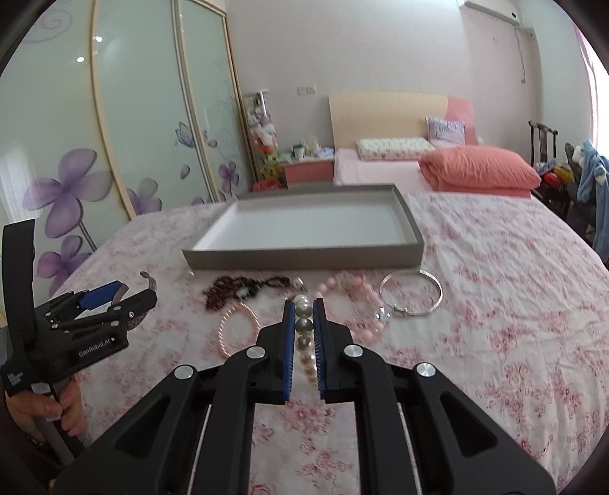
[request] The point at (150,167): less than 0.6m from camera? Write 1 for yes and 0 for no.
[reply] 0
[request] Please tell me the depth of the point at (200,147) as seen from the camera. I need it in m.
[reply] Close to 1.463m.
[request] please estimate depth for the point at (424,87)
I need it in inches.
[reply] It's 64.6in away.
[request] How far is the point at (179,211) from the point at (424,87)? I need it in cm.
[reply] That's roughly 233.6cm.
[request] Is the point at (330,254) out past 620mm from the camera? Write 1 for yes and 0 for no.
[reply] 0
